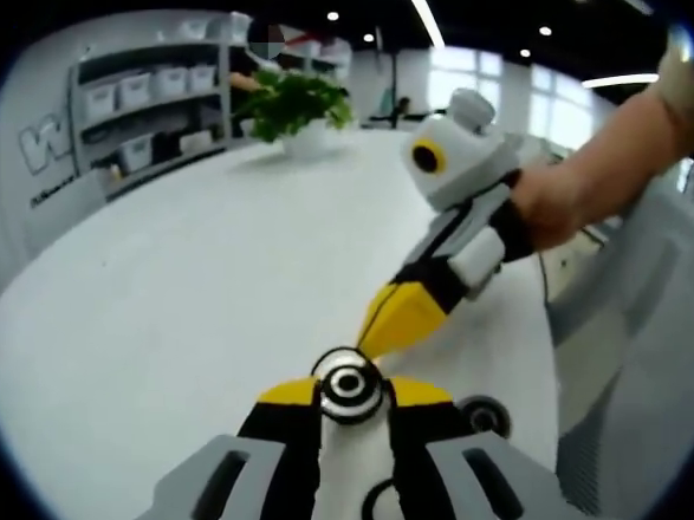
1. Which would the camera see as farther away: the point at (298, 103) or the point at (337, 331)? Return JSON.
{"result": "point at (298, 103)"}
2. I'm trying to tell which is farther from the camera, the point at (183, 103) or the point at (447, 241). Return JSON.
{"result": "point at (183, 103)"}
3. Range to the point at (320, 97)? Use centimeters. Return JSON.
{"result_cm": 59.5}
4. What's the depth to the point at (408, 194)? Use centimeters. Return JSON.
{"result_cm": 44.9}
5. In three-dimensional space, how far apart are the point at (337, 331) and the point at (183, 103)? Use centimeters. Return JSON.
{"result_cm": 267.5}
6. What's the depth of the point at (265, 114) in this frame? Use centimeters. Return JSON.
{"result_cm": 62.0}
